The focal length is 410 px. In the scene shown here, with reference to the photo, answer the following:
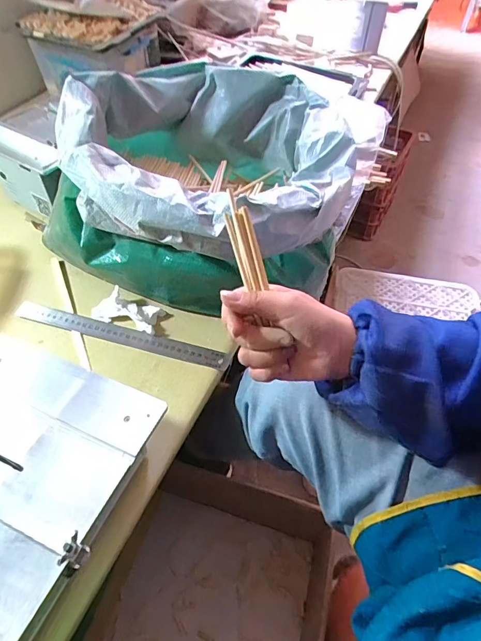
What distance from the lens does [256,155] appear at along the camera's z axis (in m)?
0.684

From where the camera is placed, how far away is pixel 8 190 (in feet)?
2.494

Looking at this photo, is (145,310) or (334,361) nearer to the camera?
(334,361)

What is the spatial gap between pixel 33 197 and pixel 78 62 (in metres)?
0.414

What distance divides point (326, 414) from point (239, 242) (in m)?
0.203

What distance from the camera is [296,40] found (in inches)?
43.70

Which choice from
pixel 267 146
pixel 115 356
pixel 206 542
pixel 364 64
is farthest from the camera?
pixel 364 64

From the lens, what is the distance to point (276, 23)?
131.4 centimetres

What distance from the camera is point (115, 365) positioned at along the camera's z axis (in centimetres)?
56.4

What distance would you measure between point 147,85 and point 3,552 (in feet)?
1.938

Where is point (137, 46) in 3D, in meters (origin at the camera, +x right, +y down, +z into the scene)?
(-0.237, -0.635, 0.959)

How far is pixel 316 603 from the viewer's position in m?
0.675

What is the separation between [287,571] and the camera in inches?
28.01

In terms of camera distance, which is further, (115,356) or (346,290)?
(346,290)

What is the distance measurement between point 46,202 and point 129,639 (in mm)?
722

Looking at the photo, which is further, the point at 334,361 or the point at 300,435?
the point at 300,435

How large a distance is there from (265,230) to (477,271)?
148.9 centimetres

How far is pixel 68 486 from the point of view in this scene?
37.4cm

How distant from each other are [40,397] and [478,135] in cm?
236.6

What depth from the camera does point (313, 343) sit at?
0.365m

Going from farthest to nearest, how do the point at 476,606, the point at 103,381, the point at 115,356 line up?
the point at 115,356 > the point at 103,381 > the point at 476,606

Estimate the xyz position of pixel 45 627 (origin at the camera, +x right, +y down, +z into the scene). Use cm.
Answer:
(-18.1, 28.4, 38.4)

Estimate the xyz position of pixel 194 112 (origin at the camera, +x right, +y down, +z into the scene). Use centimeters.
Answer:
(-7.0, -31.6, 62.9)
